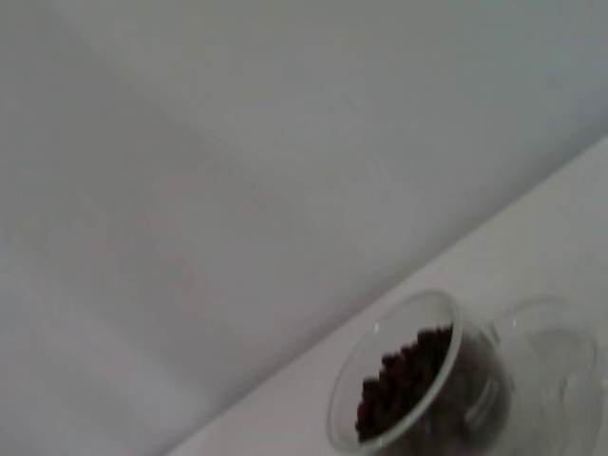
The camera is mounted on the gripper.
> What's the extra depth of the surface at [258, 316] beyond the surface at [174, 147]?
That's about 9.9 cm.
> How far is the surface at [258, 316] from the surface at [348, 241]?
Somewhere around 13.4 cm.
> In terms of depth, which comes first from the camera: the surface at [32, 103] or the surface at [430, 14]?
It's the surface at [430, 14].
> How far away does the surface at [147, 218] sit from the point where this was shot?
It's about 53.6 cm away.
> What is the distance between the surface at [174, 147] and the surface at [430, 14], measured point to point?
23.2 cm
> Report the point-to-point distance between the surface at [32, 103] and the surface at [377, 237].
Approximately 31.6 cm.
